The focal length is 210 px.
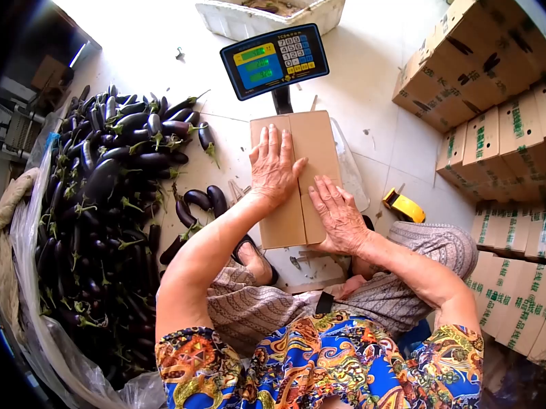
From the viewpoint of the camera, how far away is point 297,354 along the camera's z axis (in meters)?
0.27

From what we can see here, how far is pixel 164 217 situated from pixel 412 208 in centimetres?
93.3

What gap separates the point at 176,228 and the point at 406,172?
93.3 cm

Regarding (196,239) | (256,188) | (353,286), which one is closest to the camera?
(196,239)

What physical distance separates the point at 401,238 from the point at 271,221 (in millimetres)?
348

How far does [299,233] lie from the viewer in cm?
41.9

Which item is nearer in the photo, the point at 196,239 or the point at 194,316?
the point at 194,316

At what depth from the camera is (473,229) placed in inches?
24.97

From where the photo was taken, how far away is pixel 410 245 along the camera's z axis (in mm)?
401

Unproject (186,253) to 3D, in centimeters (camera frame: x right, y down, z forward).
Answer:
(-12.4, 6.9, 27.4)

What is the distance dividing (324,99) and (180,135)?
566 mm

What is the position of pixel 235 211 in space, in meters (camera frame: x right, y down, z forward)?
(-0.062, 0.012, 0.345)

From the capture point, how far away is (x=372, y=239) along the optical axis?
1.164ft

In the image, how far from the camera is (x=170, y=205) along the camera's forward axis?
76.7cm

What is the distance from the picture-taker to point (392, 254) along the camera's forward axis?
314mm

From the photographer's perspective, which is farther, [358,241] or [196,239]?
[358,241]

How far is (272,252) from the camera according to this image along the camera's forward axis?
2.384ft

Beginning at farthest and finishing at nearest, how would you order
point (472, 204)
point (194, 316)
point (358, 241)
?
1. point (472, 204)
2. point (358, 241)
3. point (194, 316)

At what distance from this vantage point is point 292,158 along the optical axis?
0.42 m

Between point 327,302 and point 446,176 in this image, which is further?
point 446,176

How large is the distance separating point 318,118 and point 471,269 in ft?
1.50

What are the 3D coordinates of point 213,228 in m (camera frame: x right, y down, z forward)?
(-0.091, 0.036, 0.312)

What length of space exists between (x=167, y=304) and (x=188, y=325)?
0.04 metres
